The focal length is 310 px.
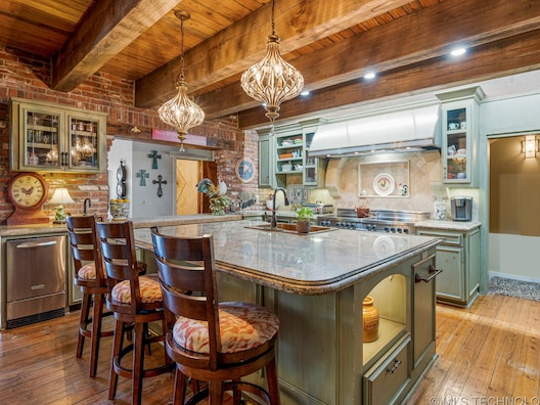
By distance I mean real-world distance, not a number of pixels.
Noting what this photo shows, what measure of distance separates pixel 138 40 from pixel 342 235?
2.61 metres

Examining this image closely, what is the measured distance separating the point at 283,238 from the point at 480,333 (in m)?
2.08

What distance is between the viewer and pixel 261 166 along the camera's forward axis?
5.82 meters

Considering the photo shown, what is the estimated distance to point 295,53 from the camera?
121 inches

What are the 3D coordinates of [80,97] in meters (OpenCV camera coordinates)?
(-2.20, -1.23, 3.74)

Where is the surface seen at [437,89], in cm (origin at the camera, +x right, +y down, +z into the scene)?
(168, -113, 298)

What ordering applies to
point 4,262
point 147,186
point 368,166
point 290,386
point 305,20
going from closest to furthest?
point 290,386, point 305,20, point 4,262, point 368,166, point 147,186

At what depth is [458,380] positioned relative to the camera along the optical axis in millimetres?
2029

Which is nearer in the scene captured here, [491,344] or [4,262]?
[491,344]

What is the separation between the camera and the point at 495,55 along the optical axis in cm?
248

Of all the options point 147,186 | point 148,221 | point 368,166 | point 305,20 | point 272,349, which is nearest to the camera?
point 272,349

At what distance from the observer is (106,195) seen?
3.99 metres

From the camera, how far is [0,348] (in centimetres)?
265

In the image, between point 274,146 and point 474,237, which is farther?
point 274,146

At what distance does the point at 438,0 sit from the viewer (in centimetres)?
207

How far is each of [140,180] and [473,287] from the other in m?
6.35

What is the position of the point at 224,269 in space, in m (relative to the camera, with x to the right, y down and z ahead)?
(-0.20, 0.30, 1.44)

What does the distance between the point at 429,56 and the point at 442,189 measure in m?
2.29

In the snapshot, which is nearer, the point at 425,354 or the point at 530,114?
the point at 425,354

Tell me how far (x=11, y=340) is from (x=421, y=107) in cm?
491

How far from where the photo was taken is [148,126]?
428cm

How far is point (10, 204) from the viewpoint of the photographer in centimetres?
338

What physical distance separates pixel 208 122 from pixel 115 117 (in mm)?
1366
